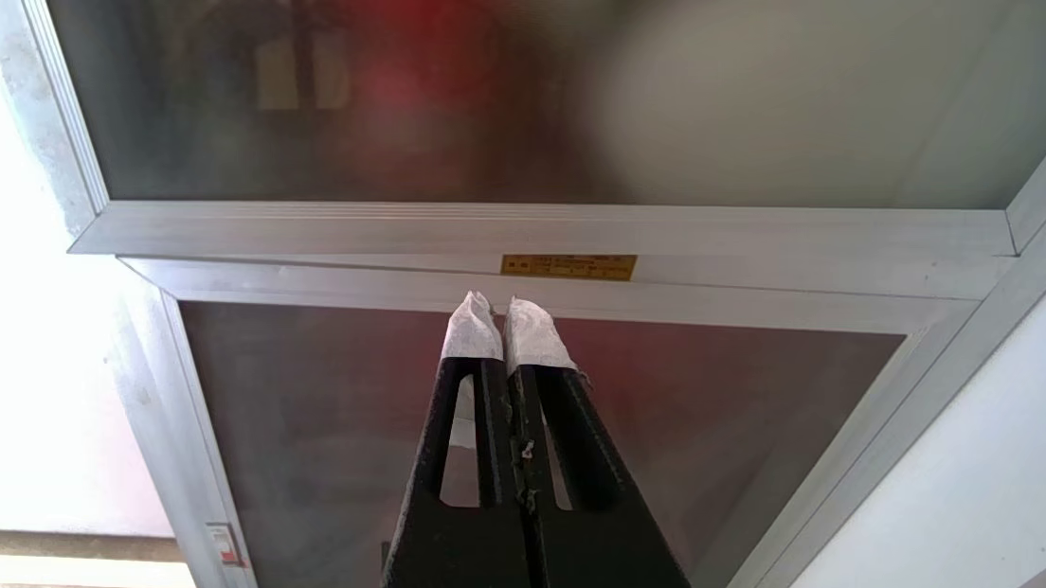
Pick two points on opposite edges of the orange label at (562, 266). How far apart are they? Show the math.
Actual size ≈ 8.7 cm
Endpoints: (500, 266), (634, 268)
Size in the image = √((634 - 500)² + (268 - 266)²) = 134 px
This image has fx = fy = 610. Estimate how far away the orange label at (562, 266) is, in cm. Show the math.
Depth = focal length · actual size / size in the image = 610 · 8.7 / 134 = 39.6 cm
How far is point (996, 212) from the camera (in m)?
0.375
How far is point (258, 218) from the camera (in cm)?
37.4
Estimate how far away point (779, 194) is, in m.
0.369
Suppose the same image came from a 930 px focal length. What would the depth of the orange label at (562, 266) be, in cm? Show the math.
Depth = focal length · actual size / size in the image = 930 · 8.7 / 134 = 60.4 cm
